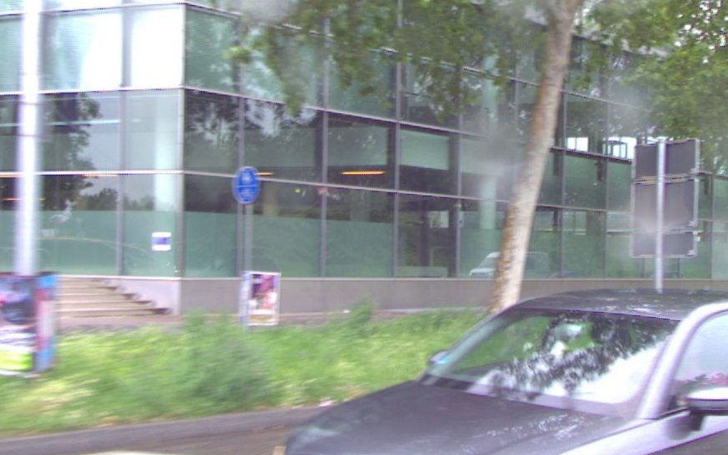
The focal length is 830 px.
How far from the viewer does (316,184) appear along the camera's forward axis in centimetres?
2243

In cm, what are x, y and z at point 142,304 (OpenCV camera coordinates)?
(-526, 177, 1969)

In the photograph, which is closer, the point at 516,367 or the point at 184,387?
the point at 516,367

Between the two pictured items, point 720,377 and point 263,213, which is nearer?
point 720,377

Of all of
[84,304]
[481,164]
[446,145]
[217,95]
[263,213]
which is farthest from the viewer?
[263,213]

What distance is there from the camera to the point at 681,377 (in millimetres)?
4272

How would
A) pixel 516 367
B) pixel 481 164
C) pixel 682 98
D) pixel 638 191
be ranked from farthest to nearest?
1. pixel 481 164
2. pixel 682 98
3. pixel 638 191
4. pixel 516 367

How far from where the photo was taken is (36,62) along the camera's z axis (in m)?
7.74

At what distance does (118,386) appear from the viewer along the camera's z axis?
8.13m

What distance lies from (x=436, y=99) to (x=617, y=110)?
22.3 meters

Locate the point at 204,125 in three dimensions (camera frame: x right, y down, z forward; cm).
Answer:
(-521, -320, 2733)

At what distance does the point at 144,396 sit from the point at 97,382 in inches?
31.3

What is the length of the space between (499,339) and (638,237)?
534 inches

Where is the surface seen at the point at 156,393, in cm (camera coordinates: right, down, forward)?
(-194, 150, 772)

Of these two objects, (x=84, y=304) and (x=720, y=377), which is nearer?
(x=720, y=377)

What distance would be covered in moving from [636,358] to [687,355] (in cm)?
135

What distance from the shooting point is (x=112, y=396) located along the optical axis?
776cm

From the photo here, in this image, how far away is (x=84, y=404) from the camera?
7322 millimetres

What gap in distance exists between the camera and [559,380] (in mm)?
5105

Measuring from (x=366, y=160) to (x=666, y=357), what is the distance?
102 ft

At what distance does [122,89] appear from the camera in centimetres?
2042

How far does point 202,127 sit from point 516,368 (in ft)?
78.3

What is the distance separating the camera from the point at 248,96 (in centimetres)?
2114
